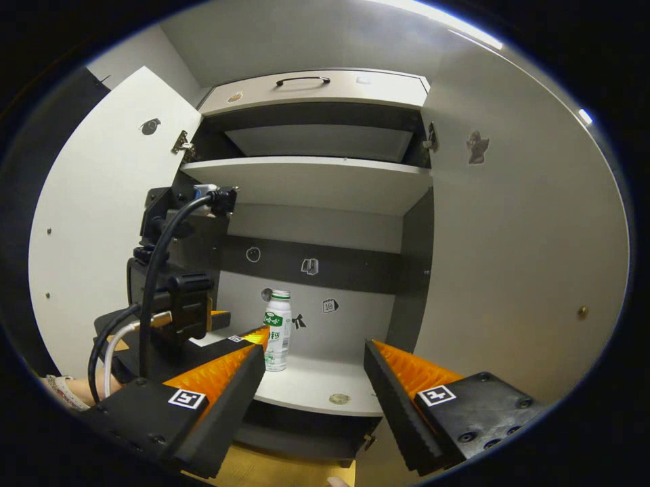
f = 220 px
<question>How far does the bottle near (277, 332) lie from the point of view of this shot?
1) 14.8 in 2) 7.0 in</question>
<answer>1</answer>
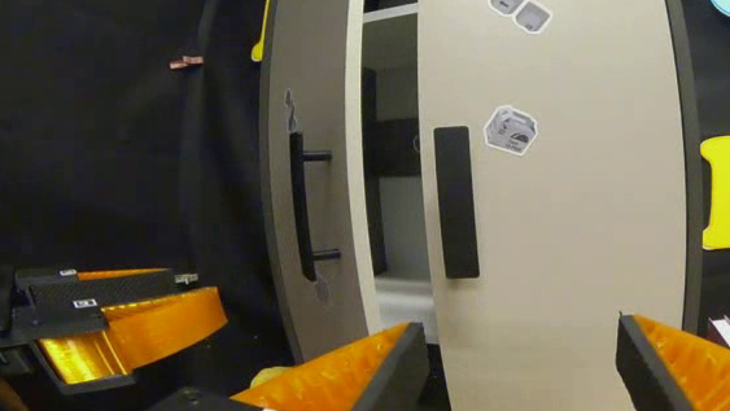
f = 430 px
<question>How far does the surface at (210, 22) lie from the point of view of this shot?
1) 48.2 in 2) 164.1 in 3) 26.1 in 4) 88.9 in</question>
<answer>1</answer>
